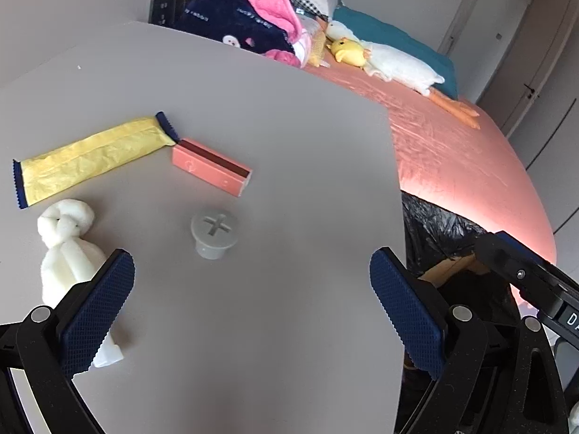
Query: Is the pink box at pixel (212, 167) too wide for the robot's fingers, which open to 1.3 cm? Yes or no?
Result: Yes.
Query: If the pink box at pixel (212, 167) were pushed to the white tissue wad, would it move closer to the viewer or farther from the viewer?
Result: closer
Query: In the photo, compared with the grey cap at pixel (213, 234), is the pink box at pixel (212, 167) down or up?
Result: up
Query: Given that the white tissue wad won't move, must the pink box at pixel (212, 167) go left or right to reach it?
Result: left
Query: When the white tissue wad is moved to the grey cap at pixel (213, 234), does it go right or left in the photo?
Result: right
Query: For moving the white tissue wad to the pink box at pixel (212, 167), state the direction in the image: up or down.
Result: up
